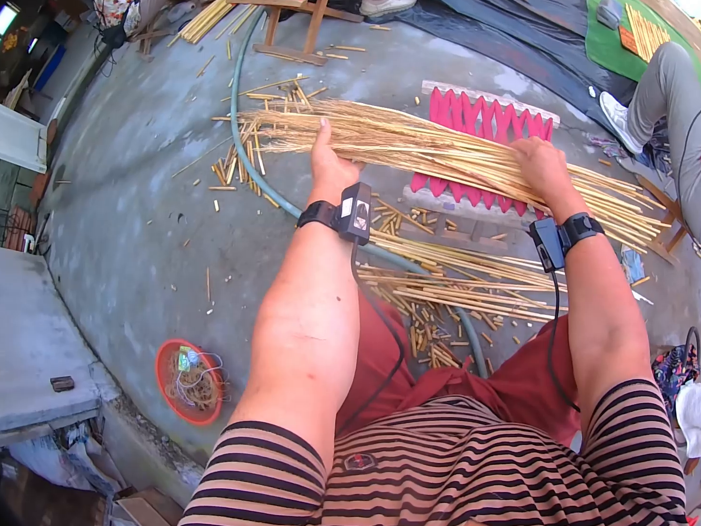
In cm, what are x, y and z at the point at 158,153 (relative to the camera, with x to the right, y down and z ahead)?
(-77.6, -42.2, 92.9)

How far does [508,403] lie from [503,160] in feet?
1.291

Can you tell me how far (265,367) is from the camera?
222 mm

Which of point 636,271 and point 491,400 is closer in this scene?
point 491,400

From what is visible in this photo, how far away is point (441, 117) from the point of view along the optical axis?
0.462m

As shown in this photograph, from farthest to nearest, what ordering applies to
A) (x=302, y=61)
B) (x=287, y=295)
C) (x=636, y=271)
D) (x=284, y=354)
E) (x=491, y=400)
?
(x=302, y=61), (x=636, y=271), (x=491, y=400), (x=287, y=295), (x=284, y=354)

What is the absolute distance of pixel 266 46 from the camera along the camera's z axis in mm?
853

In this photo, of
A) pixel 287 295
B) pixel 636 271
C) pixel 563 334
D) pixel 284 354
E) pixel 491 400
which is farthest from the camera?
pixel 636 271

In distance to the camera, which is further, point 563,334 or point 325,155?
point 325,155

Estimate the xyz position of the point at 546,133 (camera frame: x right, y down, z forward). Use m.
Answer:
(0.365, -0.245, 0.424)

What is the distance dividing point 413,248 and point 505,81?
63.7 centimetres

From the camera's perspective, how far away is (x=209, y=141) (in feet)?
2.872

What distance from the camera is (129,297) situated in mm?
899

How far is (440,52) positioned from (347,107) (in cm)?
59.6

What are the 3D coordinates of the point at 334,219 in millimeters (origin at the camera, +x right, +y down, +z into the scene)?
(-19, -50, 337)

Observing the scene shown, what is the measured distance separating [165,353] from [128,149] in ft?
2.984

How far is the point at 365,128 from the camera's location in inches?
17.95

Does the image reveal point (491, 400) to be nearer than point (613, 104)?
Yes

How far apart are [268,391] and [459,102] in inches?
20.74

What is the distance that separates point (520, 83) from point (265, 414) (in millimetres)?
1072

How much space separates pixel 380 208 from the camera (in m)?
0.756

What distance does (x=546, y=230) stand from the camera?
0.316m

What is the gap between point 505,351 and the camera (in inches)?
26.71
